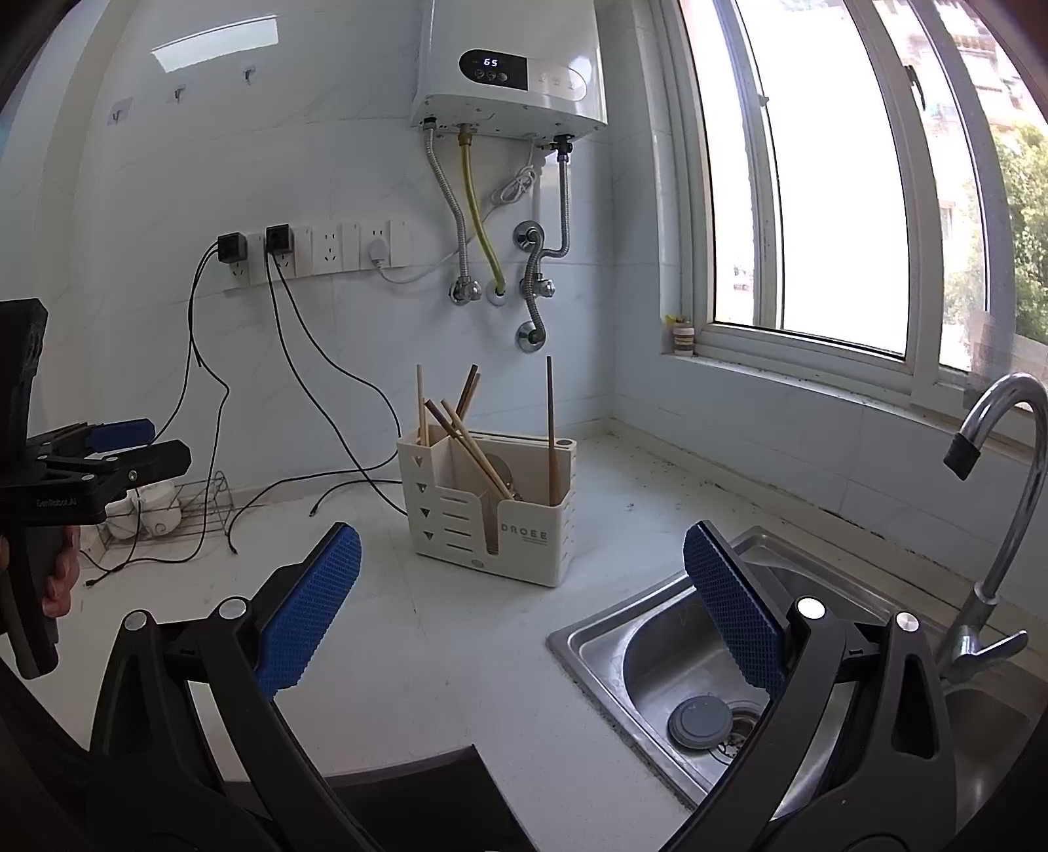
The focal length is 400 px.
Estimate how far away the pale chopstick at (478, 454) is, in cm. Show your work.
Physical size ≈ 12.8 cm
Opposite edges: (441, 401), (509, 499)
Size in the image = √((509 - 441)² + (499 - 401)²) = 119 px
Distance = focal length × physical size / size in the image = 400 × 12.8 / 119 = 43.0 cm
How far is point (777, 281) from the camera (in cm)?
60.1
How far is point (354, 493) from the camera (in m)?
0.693
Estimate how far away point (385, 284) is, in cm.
65.6
